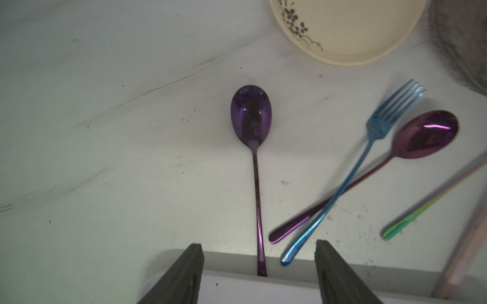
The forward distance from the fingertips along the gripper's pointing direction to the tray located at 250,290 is 3.6 centimetres.
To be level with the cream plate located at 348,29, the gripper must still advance 13.4 centimetres.
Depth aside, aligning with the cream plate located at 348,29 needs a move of 9.7 centimetres right and 11.3 centimetres up.
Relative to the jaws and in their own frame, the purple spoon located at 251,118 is 0.4 centimetres right, 4.2 centimetres up and 9.1 centimetres forward.
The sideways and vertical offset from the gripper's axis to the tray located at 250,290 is 0.4 centimetres right and 11.6 centimetres down.
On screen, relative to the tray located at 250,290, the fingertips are higher.
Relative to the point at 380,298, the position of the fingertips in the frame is higher.
